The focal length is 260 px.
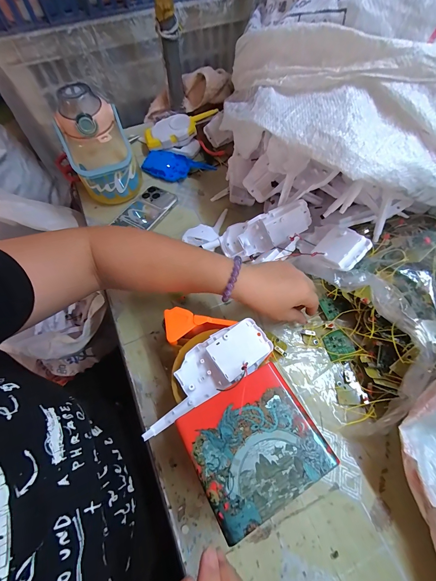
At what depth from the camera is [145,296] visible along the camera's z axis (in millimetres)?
432

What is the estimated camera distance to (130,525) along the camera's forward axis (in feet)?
0.941

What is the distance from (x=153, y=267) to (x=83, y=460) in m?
0.198

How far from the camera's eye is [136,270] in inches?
12.17

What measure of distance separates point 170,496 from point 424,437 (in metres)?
0.287

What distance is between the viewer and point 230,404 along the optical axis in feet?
0.860

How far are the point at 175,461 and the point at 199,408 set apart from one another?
0.361 ft

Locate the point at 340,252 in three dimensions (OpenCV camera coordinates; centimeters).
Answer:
(16.0, -5.0, 34.1)

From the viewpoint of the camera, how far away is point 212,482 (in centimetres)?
23.2

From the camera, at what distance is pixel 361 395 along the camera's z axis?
1.112ft

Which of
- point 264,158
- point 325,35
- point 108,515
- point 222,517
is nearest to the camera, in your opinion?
point 222,517

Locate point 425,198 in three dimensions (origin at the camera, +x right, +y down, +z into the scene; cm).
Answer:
(24.2, -10.7, 30.5)

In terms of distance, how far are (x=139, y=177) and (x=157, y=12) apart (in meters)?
0.266

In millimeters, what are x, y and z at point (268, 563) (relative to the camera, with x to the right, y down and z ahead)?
(53, 285, 273)

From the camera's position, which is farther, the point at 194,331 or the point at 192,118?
the point at 192,118

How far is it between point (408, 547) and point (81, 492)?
1.105 ft

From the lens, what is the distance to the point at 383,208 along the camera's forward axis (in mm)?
353

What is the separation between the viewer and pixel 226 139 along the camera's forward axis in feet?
1.859

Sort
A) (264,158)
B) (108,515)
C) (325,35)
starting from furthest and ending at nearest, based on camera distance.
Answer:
(264,158) → (325,35) → (108,515)

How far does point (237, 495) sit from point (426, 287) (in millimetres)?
286

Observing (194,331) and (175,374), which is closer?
(175,374)

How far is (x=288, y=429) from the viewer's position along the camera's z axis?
250 millimetres

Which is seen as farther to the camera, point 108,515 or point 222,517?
point 108,515
